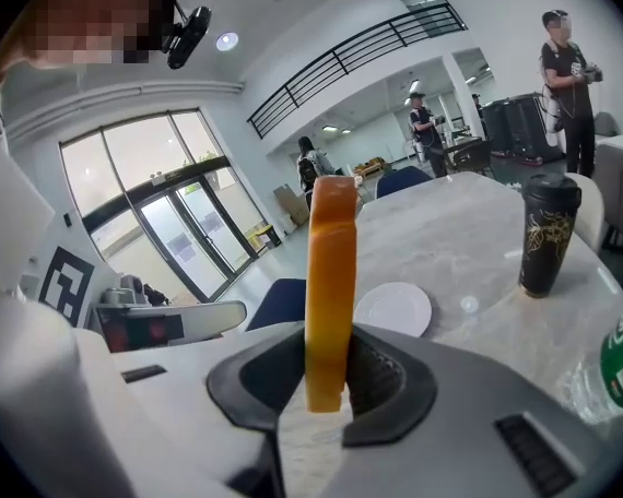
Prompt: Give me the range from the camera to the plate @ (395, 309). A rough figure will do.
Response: 0.3 m

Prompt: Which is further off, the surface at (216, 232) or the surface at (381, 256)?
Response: the surface at (216, 232)

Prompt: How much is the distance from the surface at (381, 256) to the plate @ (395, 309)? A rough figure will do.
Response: 0.2 m

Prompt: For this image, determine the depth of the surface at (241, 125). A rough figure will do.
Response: 3.9 m

